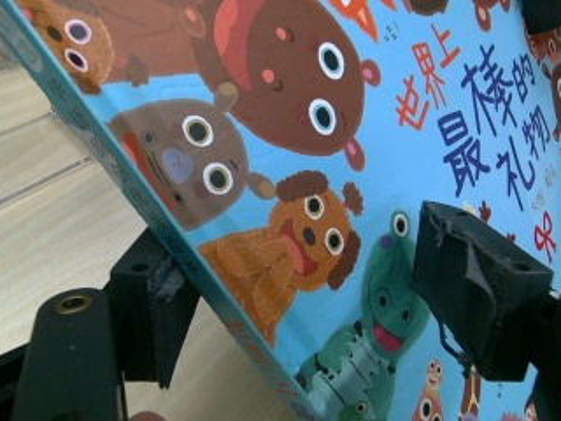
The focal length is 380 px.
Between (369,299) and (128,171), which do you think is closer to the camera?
(128,171)

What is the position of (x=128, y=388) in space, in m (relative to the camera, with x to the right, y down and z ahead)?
(-0.065, 0.077, 0.163)

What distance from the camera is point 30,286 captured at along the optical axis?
7.03 inches

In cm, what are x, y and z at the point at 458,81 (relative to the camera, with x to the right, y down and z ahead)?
(6.4, -4.6, 13.7)

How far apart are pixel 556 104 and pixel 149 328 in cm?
22.1

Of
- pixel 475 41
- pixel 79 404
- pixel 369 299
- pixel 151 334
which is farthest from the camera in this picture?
pixel 475 41

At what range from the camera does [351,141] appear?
93mm

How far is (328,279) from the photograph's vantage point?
8.4 cm

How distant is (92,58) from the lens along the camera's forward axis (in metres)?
0.061

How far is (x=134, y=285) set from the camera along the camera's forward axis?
0.067 metres

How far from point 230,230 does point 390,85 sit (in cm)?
6.5

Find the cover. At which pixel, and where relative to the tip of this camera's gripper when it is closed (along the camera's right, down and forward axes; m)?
[328, 132], offset (0.002, -0.026, -0.024)

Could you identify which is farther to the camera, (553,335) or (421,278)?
(421,278)

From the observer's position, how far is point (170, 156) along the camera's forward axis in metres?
0.067

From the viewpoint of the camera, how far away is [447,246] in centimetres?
8.3

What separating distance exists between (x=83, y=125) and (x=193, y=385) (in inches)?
5.48

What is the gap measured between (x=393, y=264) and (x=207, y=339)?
0.381 ft

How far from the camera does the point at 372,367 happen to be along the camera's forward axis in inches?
3.50
